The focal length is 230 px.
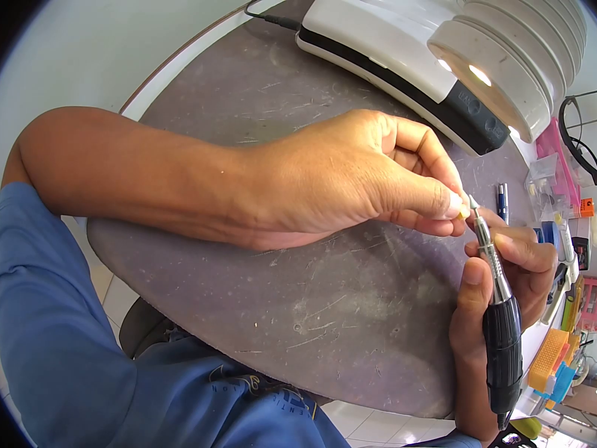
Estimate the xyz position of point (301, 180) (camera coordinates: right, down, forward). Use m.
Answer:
(0.001, -0.016, 0.084)

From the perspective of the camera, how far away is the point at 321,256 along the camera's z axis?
6.19 inches

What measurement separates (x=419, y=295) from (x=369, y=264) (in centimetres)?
5.9

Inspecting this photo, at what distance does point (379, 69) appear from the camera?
134 millimetres

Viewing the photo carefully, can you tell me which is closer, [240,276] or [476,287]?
[476,287]

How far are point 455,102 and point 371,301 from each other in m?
0.171

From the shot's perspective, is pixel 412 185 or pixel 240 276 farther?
pixel 240 276

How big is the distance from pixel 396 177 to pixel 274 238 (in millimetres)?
63

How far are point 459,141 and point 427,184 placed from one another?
11.8 cm

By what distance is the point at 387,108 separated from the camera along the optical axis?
0.172 metres

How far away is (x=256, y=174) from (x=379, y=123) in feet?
0.245

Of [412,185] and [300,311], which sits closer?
[412,185]

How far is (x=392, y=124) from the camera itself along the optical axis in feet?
0.380

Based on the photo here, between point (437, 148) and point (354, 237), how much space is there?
0.084m

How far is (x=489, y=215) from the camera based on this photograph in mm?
110

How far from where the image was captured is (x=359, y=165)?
0.086 meters

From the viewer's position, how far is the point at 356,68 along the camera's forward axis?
145 millimetres

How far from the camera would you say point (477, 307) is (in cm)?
9.3

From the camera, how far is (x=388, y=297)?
165 mm

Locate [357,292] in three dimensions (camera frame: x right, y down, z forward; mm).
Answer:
(43, 50, 160)

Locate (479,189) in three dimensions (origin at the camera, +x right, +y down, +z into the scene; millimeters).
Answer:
(192, -40, 188)
